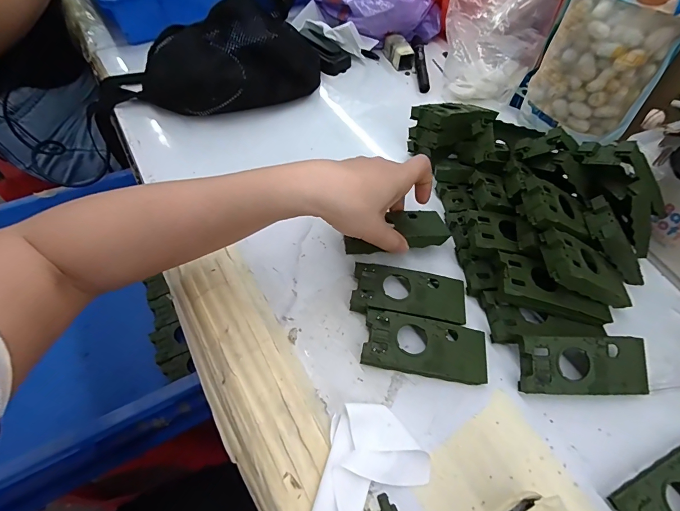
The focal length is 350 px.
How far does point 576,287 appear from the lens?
0.944 ft

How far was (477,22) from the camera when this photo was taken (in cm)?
53.5

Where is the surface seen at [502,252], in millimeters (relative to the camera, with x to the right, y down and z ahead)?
(149, -3, 324)

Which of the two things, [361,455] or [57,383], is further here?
[57,383]

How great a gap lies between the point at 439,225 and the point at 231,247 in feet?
0.69

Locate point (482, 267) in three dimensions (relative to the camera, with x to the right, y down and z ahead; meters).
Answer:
(0.136, 0.011, 0.337)

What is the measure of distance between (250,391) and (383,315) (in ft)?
0.41

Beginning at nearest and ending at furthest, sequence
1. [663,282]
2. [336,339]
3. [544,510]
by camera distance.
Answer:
[544,510]
[336,339]
[663,282]

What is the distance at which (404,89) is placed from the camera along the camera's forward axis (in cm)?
54.5

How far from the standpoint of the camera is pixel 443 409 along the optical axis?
0.942 feet

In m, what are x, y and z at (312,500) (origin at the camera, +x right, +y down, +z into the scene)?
(-0.020, 0.172, 0.248)

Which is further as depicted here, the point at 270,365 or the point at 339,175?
the point at 270,365

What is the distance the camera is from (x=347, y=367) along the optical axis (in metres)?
0.30

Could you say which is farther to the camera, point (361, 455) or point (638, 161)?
point (638, 161)

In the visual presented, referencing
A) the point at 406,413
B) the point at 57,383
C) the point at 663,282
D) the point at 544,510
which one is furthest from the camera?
the point at 57,383

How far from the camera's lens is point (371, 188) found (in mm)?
270

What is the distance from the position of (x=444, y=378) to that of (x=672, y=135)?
32.7 cm

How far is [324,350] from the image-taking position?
30.9 cm

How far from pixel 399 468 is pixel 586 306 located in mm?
211

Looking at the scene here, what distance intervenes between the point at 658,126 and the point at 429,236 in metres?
0.26

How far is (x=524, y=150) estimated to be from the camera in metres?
0.36

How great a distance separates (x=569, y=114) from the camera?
0.43m
